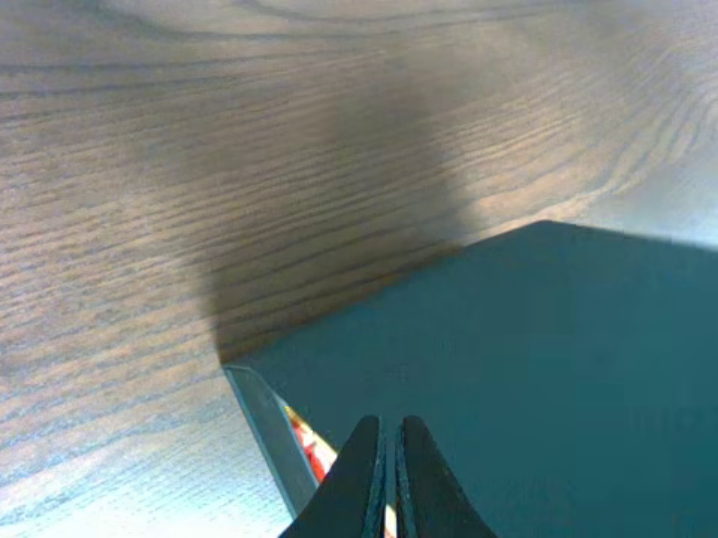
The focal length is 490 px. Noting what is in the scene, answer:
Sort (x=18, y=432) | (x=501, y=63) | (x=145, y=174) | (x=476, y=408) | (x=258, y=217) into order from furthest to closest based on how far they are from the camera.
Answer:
1. (x=501, y=63)
2. (x=258, y=217)
3. (x=145, y=174)
4. (x=18, y=432)
5. (x=476, y=408)

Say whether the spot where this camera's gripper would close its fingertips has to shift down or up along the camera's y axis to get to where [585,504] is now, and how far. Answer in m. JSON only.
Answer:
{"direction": "down", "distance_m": 0.026}

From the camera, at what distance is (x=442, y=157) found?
38.0 centimetres

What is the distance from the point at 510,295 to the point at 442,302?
1.37 inches

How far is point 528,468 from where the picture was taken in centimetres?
13.2

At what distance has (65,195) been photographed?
10.62 inches

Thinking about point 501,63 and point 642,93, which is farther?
point 642,93

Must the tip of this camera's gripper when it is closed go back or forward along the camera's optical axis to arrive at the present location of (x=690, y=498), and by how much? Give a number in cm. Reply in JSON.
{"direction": "forward", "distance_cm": 2.1}

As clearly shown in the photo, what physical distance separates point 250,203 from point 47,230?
10.9 cm

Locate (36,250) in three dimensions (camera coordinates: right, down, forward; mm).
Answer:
(-167, -10, 261)

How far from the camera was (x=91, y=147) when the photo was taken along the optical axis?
27.9cm

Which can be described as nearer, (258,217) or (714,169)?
(258,217)

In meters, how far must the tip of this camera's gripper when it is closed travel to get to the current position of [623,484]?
0.073

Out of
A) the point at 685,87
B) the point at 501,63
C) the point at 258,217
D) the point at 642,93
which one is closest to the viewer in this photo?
the point at 258,217

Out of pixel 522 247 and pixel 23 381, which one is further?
pixel 522 247

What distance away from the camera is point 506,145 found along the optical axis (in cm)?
41.2

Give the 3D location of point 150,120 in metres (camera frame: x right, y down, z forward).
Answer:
(-0.123, -0.088, 0.294)

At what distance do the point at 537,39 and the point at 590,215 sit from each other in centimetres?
17.4

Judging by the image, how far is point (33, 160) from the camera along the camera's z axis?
0.266 m

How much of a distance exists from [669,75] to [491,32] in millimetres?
266

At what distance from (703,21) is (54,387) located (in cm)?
77.6

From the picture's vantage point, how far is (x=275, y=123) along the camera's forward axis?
12.87 inches

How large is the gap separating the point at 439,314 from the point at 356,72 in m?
0.210

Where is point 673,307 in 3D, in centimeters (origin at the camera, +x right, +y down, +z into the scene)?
(13.2, 1.6, 19.4)

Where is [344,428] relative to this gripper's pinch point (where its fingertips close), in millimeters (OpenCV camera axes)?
(-10, 22, 76)

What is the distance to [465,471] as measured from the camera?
0.136m

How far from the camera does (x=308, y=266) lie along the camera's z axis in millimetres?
321
